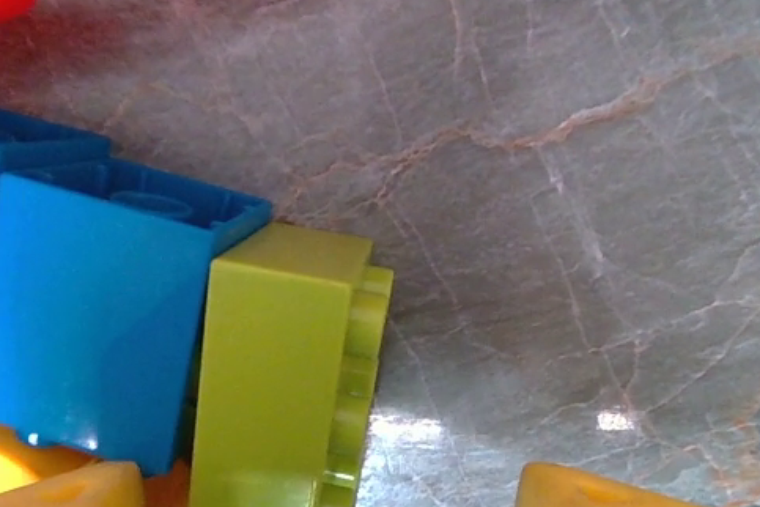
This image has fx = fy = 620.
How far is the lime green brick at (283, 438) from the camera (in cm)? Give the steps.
Real size ≈ 2.4 cm
Endpoints: (195, 429), (364, 448)
Size in pixels = √((364 - 195)² + (448 - 429)²) = 170 px
Distance = focal length · real size / size in pixels = 620 · 2.4 / 170 = 8.8 cm
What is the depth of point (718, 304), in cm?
10.2
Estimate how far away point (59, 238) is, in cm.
8.4
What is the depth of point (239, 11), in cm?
10.4
